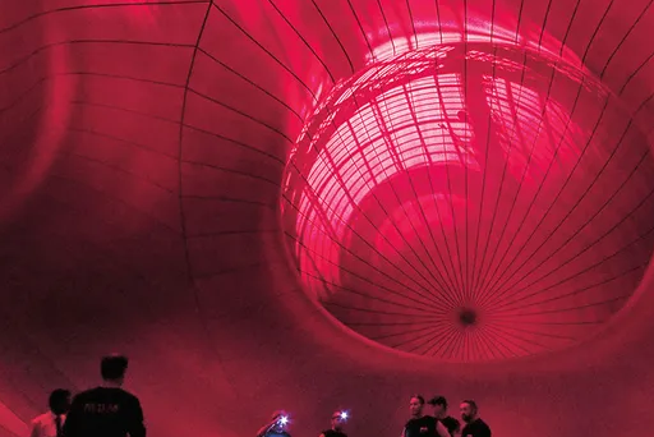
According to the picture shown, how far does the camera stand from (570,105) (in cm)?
2225

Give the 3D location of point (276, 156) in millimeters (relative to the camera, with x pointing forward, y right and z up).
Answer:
(19286, -977, 1238)

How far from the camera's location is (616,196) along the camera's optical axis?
74.0ft

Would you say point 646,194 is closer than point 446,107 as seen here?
Yes

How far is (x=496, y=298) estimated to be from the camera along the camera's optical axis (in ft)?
90.7

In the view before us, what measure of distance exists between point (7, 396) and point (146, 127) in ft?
16.1

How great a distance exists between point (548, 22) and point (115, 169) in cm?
828

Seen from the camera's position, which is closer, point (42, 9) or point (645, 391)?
point (42, 9)

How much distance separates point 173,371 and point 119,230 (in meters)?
3.25

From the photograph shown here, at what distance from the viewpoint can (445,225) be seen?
3010 centimetres

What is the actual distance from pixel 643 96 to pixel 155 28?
29.3ft

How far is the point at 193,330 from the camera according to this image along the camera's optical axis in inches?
776

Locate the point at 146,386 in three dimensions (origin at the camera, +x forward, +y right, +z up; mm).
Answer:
(19165, -3417, -3204)

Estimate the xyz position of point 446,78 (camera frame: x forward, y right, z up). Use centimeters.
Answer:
(2379, 299, 351)

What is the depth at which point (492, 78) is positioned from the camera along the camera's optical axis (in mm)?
23169

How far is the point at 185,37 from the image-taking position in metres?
16.1

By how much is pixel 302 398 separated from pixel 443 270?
26.6 feet

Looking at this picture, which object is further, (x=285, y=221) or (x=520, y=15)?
(x=285, y=221)

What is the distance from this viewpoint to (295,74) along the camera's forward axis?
1814 centimetres

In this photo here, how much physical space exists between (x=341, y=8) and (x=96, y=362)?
797cm

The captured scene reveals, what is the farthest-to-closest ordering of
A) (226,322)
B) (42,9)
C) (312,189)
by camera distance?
(312,189), (226,322), (42,9)

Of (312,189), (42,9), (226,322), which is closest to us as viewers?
(42,9)

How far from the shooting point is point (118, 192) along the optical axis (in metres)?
17.7
